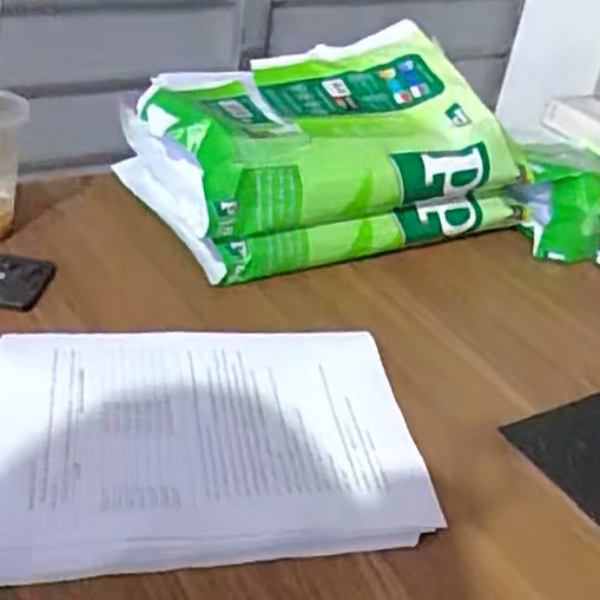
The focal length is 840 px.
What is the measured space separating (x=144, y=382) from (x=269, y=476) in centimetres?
12.7

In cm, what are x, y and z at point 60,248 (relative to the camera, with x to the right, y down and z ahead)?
(-22.1, -4.8, 76.9)

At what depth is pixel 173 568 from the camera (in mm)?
495

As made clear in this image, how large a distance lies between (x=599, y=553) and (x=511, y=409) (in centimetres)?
15.8

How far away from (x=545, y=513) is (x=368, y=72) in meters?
0.482

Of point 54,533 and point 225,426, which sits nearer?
point 54,533

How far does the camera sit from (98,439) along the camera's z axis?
557 millimetres

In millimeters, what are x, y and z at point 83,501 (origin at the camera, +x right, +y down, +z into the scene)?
(-133, 124, 514)

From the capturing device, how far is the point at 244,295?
0.747m

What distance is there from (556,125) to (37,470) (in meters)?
0.814

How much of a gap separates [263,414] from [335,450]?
6.0 centimetres

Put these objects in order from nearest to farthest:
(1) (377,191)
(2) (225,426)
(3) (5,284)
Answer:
1. (2) (225,426)
2. (3) (5,284)
3. (1) (377,191)

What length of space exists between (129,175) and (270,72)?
18.5 centimetres

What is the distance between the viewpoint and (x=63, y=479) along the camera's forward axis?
525mm

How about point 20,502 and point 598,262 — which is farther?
point 598,262

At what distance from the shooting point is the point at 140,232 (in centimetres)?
78.6

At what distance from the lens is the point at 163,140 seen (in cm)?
79.8

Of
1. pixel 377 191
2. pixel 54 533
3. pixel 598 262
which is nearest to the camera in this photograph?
pixel 54 533

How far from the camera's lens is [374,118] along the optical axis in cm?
79.7

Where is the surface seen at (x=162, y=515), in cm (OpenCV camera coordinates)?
(-8.4, 13.1, 50.9)

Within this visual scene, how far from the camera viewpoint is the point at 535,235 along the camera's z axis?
0.870 metres

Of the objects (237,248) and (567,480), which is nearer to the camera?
(567,480)

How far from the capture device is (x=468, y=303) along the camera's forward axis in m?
0.778
